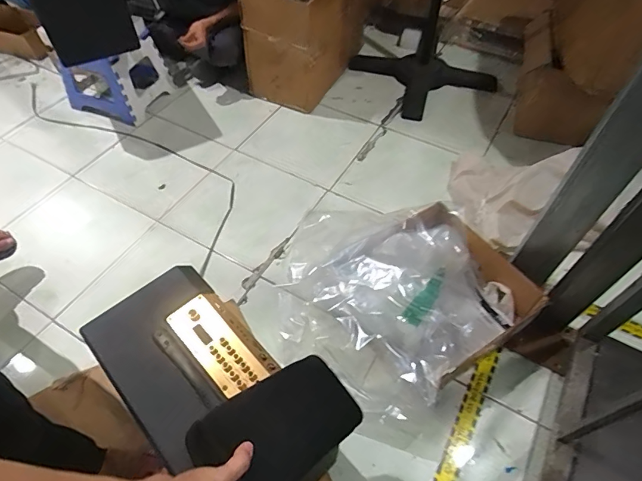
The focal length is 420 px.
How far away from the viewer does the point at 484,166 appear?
140.6 cm

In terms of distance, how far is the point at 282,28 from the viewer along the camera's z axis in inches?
56.92

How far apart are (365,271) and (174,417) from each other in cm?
50.3

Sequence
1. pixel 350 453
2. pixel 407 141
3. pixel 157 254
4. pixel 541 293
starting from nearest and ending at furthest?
1. pixel 350 453
2. pixel 541 293
3. pixel 157 254
4. pixel 407 141

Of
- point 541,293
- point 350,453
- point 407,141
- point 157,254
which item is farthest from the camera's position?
point 407,141

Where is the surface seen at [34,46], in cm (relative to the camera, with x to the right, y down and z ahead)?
(-122.0, -82.6, 178.1)

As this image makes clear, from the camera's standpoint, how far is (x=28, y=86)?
5.665ft

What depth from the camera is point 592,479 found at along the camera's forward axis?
83.1 cm

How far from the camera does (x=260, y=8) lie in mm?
1463

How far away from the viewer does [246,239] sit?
4.186ft

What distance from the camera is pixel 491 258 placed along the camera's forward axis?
3.575ft

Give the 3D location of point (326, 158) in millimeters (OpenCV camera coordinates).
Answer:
(21, -293, 1493)

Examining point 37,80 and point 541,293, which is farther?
point 37,80

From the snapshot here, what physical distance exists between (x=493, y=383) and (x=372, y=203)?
2.035 ft

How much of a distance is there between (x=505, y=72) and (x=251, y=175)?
108.2 centimetres

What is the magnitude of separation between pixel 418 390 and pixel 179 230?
83.7 centimetres

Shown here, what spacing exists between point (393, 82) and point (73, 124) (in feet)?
4.178

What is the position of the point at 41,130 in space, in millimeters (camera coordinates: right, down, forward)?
(-1062, -420, 1590)

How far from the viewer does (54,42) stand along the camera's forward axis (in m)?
1.261

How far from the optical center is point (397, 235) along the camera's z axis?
3.704 feet

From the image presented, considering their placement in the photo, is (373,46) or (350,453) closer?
(350,453)

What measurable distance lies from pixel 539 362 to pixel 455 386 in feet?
0.789

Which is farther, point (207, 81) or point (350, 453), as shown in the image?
point (207, 81)
